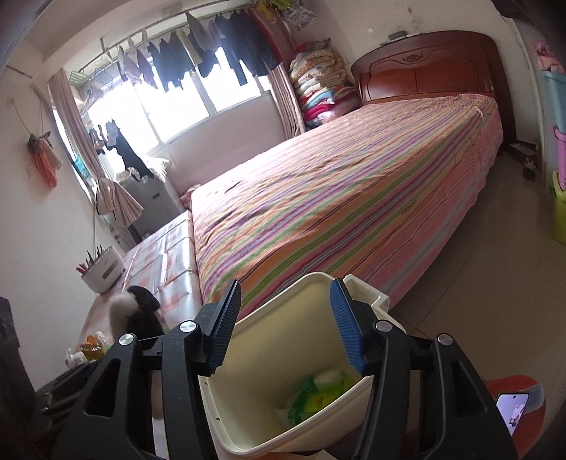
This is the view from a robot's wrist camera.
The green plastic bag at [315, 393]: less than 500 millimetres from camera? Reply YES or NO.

YES

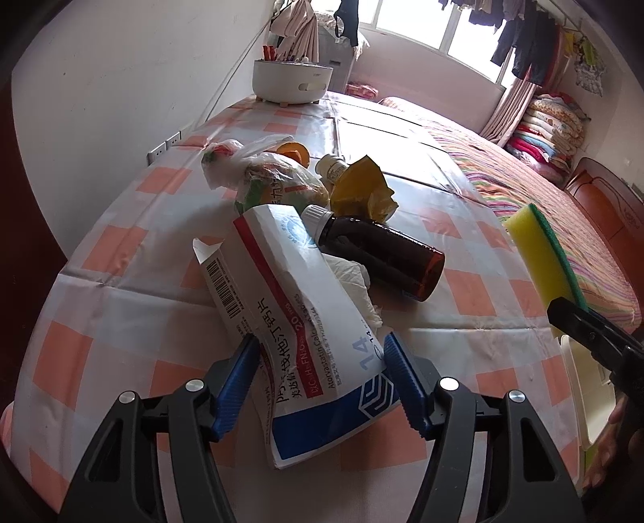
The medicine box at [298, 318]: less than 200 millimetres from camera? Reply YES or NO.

YES

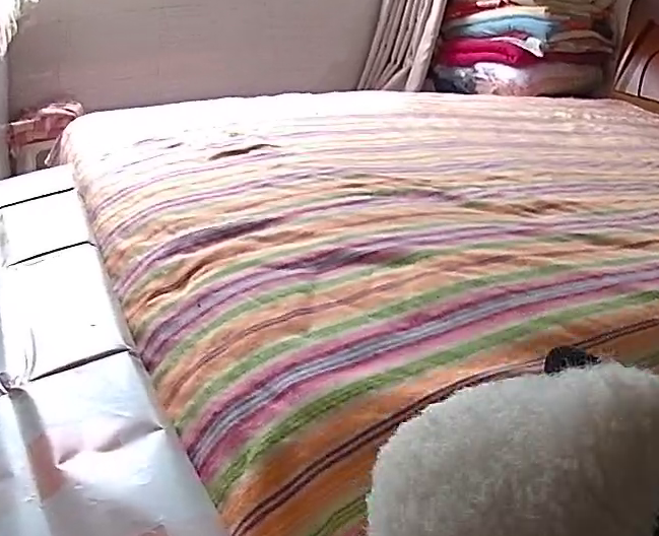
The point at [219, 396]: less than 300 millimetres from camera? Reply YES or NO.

NO

